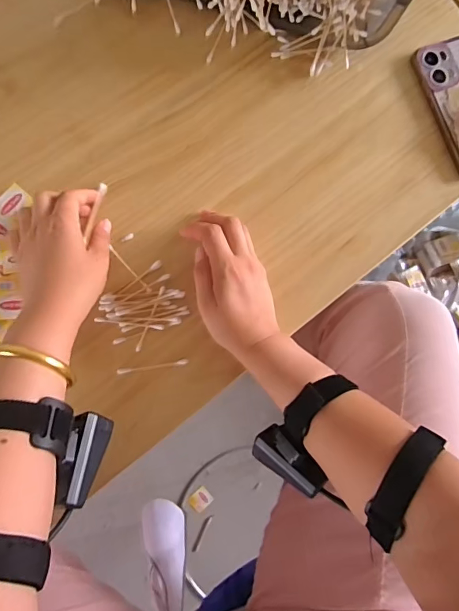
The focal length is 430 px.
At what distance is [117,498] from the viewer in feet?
2.944

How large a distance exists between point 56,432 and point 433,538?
0.256 metres

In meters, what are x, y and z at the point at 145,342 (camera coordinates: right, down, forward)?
(-0.086, 0.037, 0.449)

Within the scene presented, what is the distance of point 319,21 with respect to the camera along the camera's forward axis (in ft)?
1.518

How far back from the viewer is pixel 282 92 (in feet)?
1.566

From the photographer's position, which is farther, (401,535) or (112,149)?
(112,149)

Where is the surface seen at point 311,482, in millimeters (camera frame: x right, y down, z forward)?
(71, 152, 375)

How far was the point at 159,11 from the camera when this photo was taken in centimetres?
47.0

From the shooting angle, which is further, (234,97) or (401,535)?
(234,97)

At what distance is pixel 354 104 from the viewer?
0.487 m

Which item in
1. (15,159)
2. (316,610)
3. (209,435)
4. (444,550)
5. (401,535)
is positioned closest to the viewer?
(444,550)

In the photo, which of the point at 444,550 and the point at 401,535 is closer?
the point at 444,550

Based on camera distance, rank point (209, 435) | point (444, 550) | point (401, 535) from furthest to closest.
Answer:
point (209, 435), point (401, 535), point (444, 550)

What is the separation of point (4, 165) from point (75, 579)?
0.431 meters

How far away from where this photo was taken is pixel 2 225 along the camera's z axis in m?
0.450

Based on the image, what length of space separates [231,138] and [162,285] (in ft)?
0.596

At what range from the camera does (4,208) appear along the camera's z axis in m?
0.451

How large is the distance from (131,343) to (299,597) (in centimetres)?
29.8

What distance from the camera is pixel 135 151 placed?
467 mm

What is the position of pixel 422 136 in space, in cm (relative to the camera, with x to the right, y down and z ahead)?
(22.8, -20.0, 49.2)

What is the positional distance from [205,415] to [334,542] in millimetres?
553

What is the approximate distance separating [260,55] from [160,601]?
688 mm

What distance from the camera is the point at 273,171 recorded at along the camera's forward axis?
0.477m
